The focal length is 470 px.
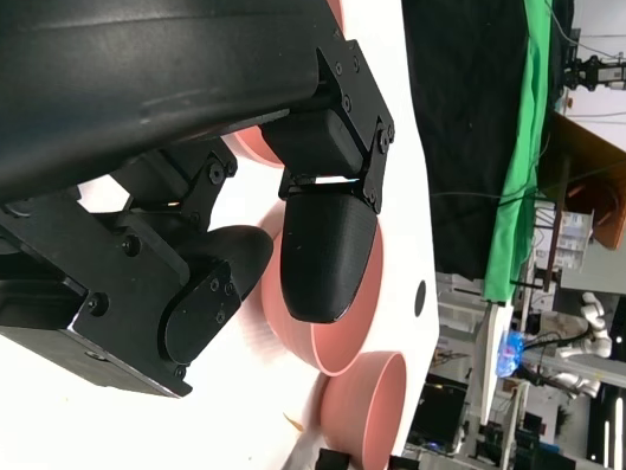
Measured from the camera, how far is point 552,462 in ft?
10.370

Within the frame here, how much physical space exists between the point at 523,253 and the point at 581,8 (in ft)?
3.805

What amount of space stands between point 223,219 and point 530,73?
724 mm

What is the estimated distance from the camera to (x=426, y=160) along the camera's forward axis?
3.209 ft

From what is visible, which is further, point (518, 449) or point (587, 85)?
point (518, 449)

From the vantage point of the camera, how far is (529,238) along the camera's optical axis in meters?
1.164

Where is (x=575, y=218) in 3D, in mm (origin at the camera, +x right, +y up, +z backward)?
(564, 35, -984)

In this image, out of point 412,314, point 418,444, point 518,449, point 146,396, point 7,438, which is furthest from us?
point 518,449

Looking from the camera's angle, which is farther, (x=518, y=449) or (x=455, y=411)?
(x=518, y=449)

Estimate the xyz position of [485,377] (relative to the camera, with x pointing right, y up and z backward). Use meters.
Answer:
(0.516, -0.424, -1.398)

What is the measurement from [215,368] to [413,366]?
1.766ft

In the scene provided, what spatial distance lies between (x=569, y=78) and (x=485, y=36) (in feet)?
1.987

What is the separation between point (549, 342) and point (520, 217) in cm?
197.9

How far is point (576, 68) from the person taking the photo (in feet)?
3.857

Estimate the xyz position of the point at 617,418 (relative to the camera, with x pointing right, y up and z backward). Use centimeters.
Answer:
(271.6, -164.1, -413.4)

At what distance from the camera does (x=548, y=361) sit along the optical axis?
2674 mm

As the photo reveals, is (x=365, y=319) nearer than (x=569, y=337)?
Yes

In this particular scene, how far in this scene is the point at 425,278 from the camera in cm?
75.8

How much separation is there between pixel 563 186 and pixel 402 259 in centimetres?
61.0

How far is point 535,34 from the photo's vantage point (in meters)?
0.758

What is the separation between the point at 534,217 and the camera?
113.4 centimetres

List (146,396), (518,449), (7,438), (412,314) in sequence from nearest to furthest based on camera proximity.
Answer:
1. (7,438)
2. (146,396)
3. (412,314)
4. (518,449)

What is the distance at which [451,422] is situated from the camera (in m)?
2.635
